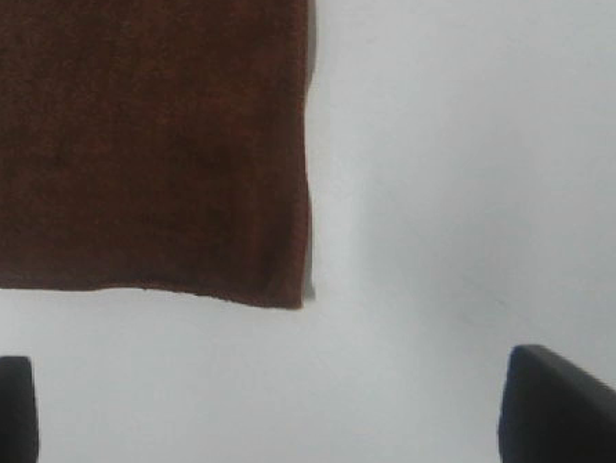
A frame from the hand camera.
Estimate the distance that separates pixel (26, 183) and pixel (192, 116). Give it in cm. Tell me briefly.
distance from pixel (26, 183) to pixel (192, 116) is roughly 6.8 cm
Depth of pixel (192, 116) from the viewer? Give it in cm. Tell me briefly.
The estimated depth of pixel (192, 116) from the camera is 22.6 cm.
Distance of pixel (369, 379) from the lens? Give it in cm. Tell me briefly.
Relative to the camera, pixel (369, 379) sits at a depth of 22.5 cm.
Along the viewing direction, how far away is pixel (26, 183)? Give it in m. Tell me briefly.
Along the camera's viewing axis, pixel (26, 183) is 0.243 m out.
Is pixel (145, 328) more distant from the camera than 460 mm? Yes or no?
No.
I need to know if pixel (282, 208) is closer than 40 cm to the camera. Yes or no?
Yes.
